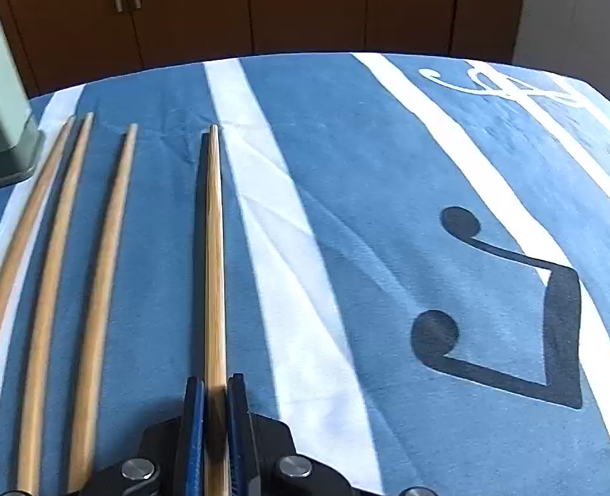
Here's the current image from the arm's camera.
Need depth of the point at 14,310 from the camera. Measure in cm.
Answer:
13.8 centimeters or so.
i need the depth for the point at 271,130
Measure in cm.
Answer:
The camera is 23.6 centimeters from the point at 271,130.
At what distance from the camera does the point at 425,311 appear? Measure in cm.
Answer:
That's 15.4 centimeters.
